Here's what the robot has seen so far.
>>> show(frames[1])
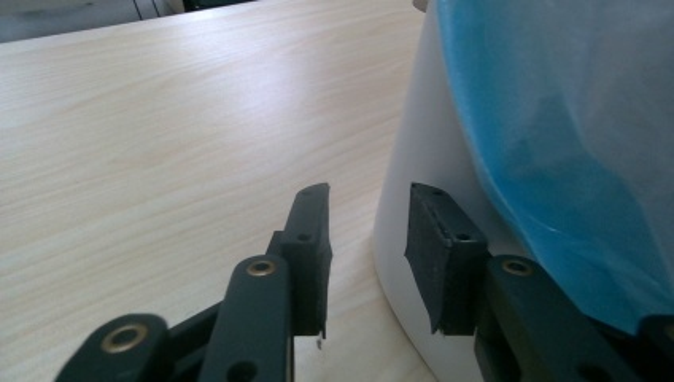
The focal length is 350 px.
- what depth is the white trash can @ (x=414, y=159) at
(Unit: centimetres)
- Approx. 11.7 centimeters
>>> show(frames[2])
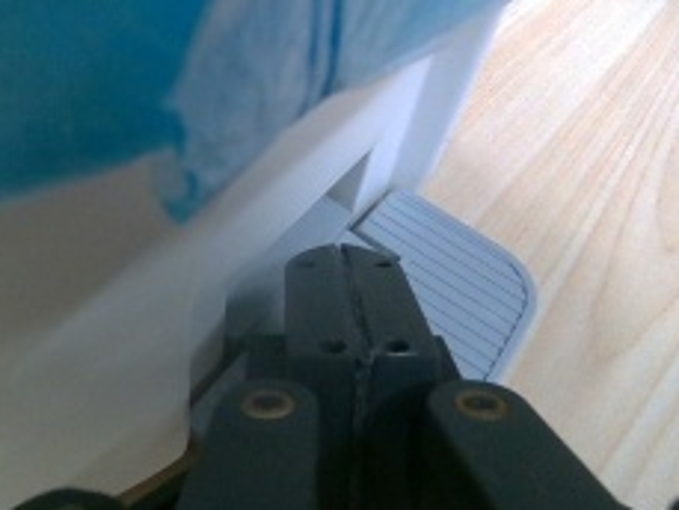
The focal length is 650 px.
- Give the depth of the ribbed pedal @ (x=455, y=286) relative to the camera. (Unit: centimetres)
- Approx. 12.7 centimeters
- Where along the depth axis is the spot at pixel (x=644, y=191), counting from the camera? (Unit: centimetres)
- Approx. 17.5 centimeters
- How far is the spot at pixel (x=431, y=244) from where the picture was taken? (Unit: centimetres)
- Approx. 13.4 centimeters
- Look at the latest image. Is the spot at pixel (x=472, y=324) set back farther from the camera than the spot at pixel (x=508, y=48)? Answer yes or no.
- No
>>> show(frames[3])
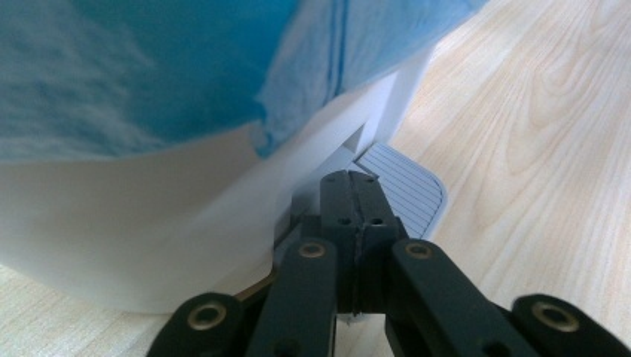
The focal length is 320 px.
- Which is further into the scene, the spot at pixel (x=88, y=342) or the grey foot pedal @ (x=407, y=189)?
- The grey foot pedal @ (x=407, y=189)
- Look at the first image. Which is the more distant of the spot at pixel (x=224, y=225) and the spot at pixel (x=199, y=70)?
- The spot at pixel (x=199, y=70)
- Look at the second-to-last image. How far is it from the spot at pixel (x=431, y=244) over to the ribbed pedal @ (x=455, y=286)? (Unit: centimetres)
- Approx. 1.1 centimeters
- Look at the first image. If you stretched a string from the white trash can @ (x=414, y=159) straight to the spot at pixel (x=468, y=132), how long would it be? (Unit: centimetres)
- Approx. 3.2 centimeters
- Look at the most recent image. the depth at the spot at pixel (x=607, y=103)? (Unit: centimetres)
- Approx. 19.7 centimeters
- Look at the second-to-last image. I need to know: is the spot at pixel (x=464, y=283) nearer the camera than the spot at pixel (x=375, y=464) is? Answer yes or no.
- No
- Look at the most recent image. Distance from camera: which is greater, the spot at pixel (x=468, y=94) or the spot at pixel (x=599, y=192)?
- The spot at pixel (x=468, y=94)
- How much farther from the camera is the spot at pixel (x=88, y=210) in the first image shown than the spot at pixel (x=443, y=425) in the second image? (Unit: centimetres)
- 13.1 centimeters
